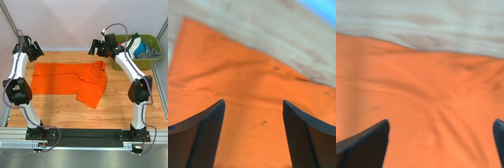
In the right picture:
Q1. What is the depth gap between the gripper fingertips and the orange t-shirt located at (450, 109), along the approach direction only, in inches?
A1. 5.3 inches

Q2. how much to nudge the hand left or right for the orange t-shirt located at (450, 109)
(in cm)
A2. right 1.4 centimeters

